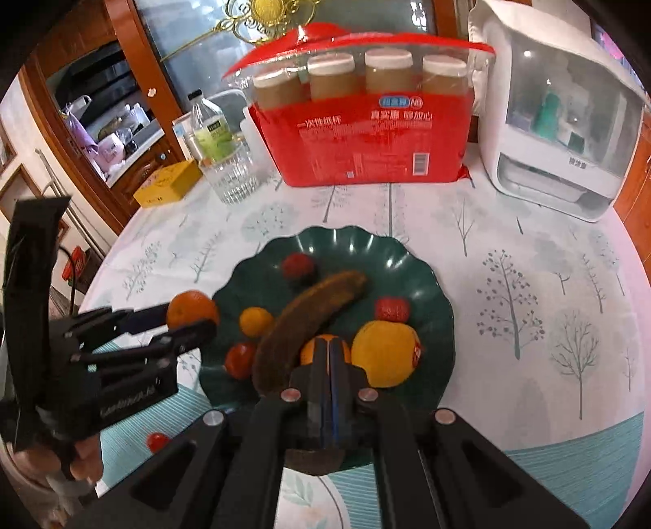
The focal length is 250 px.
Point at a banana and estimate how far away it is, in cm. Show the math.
Pixel: (309, 318)
Edges: (253, 385), (349, 270)
Size in pixels = √((349 - 253)² + (385 - 270)²) = 150 px
True size ≈ 13.2 cm
Depth = focal length × true size / size in pixels = 250 × 13.2 / 150 = 22.0 cm
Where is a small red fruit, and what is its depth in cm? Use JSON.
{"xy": [158, 441], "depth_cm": 17.5}
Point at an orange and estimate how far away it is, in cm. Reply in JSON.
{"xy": [191, 309], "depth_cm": 17.0}
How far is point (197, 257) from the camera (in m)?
0.334
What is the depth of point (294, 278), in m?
0.254
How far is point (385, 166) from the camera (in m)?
0.310
